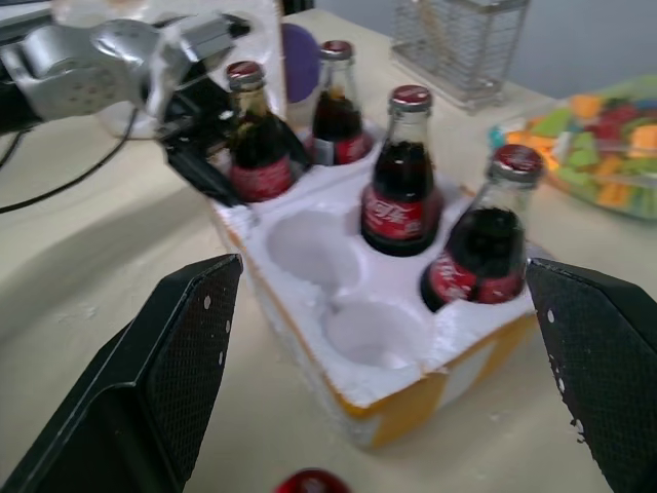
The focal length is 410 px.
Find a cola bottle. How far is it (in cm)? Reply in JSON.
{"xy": [479, 266], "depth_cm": 23.5}
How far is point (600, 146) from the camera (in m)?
0.402
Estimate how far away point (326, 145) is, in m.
0.341
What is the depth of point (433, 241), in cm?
30.8
